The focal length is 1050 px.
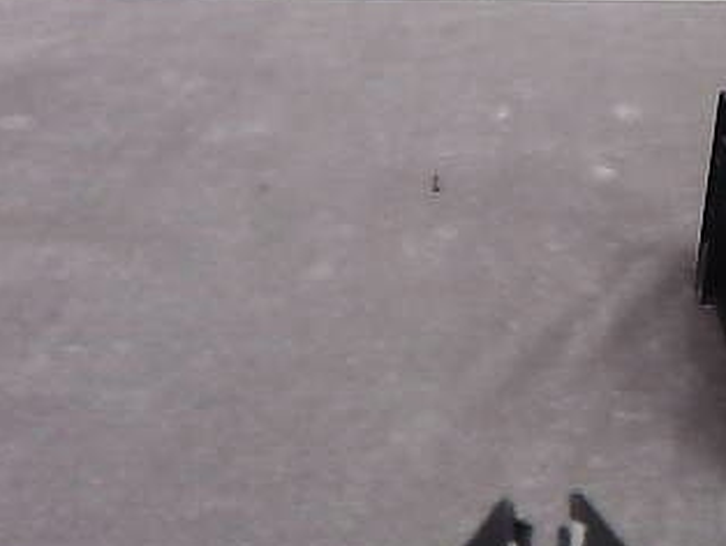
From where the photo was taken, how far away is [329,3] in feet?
2.34

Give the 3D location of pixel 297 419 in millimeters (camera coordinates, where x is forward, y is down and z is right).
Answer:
(336, 46, -20)

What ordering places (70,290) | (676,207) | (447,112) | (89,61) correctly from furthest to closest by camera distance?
(89,61), (447,112), (676,207), (70,290)

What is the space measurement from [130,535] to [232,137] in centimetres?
26.9

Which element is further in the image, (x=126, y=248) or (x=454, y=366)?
(x=126, y=248)

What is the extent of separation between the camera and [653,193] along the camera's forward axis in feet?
1.49

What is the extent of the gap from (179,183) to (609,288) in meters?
0.20

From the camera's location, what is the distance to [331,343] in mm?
371

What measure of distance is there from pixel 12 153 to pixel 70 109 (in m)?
0.05

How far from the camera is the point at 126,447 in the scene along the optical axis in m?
0.33

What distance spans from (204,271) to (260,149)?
0.12 m

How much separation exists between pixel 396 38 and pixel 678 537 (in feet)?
1.42

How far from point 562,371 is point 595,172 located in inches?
6.18

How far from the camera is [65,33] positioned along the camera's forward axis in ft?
2.21

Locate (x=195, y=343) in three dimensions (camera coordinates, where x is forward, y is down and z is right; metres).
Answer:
(0.378, 0.024, -0.057)

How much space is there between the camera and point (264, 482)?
31.2cm

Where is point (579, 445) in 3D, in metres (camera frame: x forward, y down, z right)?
(0.313, 0.053, 0.065)

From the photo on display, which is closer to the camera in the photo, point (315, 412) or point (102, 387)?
point (315, 412)

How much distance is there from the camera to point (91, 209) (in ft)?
1.55

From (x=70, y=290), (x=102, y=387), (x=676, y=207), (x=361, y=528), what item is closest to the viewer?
(x=361, y=528)

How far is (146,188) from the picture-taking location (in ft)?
1.59

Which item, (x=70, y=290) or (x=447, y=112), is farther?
(x=447, y=112)

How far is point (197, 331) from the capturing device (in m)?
0.38
